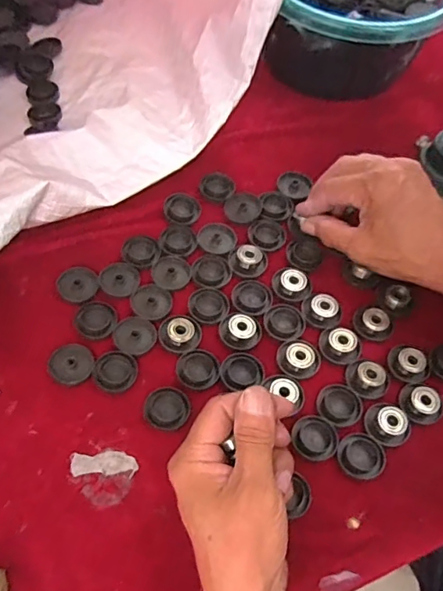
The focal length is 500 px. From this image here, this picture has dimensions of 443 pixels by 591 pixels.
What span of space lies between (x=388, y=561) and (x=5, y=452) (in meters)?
0.272

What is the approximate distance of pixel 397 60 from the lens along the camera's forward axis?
1.840ft

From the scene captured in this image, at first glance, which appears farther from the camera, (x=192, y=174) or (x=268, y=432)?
(x=192, y=174)

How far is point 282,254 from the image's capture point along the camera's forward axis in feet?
1.498

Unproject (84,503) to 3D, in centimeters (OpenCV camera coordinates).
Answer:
(-9.3, 14.1, 31.5)

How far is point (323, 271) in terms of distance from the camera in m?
0.448

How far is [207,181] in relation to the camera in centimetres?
48.8

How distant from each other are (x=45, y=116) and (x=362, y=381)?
38.1 cm

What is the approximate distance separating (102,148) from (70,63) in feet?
0.559

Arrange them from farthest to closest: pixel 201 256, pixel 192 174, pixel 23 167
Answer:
pixel 192 174 → pixel 201 256 → pixel 23 167

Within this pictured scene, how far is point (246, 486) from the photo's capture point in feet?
0.860

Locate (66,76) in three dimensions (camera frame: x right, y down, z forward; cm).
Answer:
(-16.6, -22.7, 55.8)

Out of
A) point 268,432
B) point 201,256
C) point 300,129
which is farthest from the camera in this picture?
point 300,129

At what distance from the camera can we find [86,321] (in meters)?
0.390

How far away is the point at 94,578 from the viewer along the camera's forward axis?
0.288 meters

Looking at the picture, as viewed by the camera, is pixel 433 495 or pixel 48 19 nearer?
pixel 433 495

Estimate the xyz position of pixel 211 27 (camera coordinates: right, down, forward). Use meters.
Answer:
(-0.012, -0.255, 0.535)

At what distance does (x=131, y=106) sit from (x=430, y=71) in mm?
356

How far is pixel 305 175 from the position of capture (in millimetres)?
512

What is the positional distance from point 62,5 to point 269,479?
59.8cm

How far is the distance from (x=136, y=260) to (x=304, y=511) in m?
0.240

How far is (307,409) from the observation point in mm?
372

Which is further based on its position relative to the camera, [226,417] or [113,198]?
[113,198]
